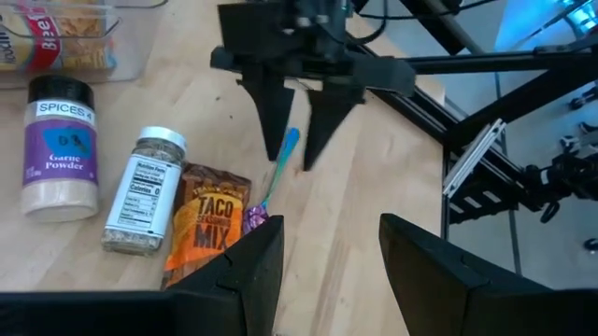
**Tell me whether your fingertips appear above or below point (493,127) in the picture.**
Below

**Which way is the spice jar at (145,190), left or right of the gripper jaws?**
Left

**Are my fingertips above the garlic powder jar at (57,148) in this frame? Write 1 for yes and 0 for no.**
0

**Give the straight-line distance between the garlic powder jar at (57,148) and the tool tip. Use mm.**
Approximately 224 mm

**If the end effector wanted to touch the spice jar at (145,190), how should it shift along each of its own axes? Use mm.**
137 mm to the left / 43 mm down / 126 mm forward

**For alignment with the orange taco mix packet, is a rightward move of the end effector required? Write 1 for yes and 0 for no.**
0

